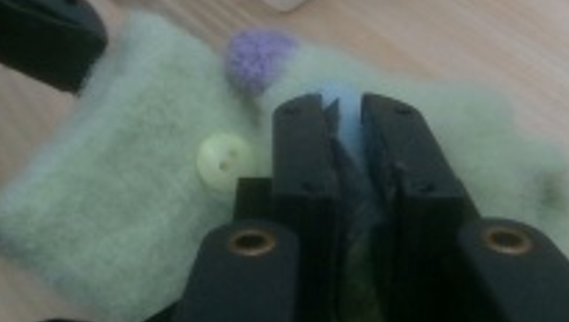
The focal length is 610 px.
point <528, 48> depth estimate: 22.7 cm
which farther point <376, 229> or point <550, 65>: point <550, 65>
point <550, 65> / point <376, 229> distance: 16.8 cm
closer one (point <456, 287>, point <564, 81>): point <456, 287>
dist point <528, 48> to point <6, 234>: 19.7 cm
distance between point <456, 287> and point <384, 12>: 18.5 cm
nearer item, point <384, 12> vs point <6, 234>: point <6, 234>
